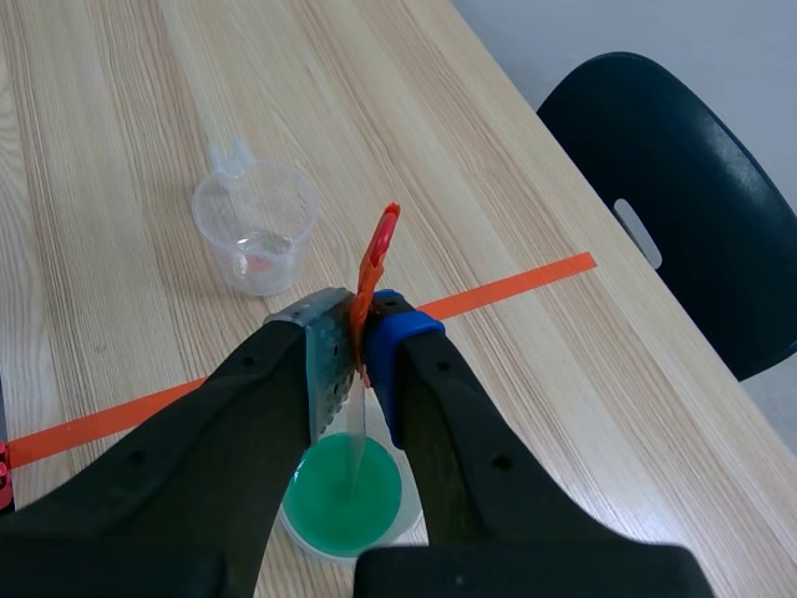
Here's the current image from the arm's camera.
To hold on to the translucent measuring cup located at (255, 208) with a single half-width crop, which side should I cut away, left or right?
right
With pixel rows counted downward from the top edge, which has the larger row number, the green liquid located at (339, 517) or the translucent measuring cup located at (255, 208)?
the green liquid
